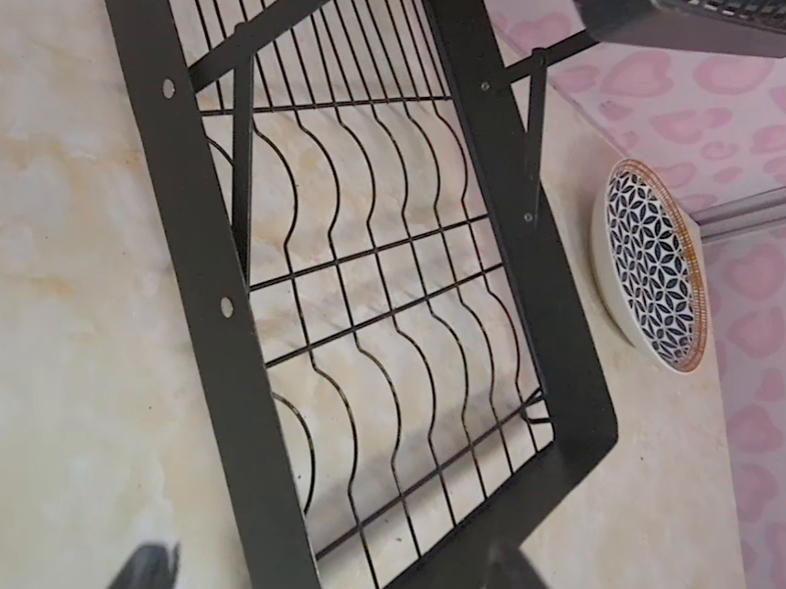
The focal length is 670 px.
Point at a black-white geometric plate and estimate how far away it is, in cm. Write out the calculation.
Position in the image: (650, 266)
Edge pixels: (630, 159), (660, 361)
Span in pixels = sqrt((660 - 630)^2 + (361 - 159)^2) = 204 px
Actual span: about 19.2 cm
Depth = focal length * actual span / span in pixels = 670 * 19.2 / 204 = 63.1 cm
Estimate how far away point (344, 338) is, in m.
0.40
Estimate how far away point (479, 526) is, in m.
0.40
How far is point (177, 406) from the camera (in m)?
0.32
